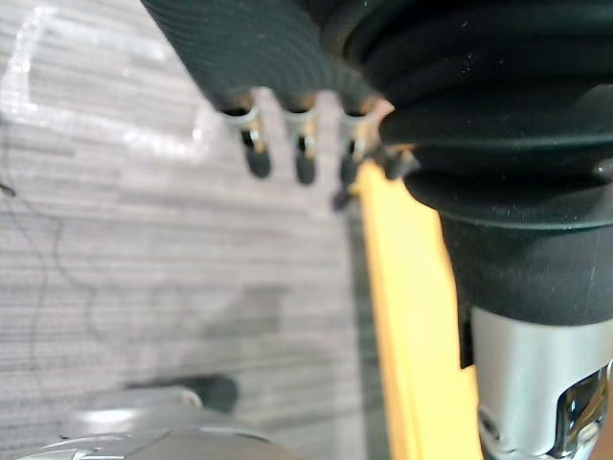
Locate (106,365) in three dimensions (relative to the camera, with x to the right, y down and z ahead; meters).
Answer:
(-0.345, 0.209, 0.487)

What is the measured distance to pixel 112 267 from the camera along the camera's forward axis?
537mm

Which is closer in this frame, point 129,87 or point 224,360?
point 224,360

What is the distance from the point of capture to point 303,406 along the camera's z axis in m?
0.58

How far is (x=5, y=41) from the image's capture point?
587 mm

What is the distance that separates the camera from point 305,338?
63.0cm

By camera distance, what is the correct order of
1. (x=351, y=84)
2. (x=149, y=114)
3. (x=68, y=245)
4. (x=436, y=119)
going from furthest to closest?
(x=149, y=114)
(x=68, y=245)
(x=351, y=84)
(x=436, y=119)

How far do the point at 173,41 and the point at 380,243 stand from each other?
50.7cm

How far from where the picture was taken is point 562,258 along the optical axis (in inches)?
2.12

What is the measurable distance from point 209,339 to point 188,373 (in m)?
0.06

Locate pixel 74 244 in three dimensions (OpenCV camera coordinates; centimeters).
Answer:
(-43.2, 0.9, 52.7)

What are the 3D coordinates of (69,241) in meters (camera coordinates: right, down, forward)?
(-0.440, 0.002, 0.526)

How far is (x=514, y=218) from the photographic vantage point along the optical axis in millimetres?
51

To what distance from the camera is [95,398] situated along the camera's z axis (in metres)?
0.47

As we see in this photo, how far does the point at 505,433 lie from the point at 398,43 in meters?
0.09

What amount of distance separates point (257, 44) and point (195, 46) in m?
0.02

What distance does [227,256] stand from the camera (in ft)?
2.06

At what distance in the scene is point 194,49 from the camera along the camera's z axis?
8.0 centimetres

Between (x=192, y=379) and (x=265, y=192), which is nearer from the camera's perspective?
(x=192, y=379)

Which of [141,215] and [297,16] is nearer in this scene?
[297,16]

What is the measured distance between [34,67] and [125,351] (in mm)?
615

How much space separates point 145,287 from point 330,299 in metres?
0.39

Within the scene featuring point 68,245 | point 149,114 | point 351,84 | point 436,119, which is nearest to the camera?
point 436,119
